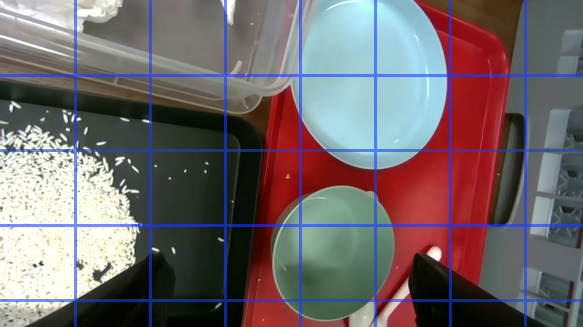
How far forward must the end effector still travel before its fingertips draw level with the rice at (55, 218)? Estimated 4.3 inches.
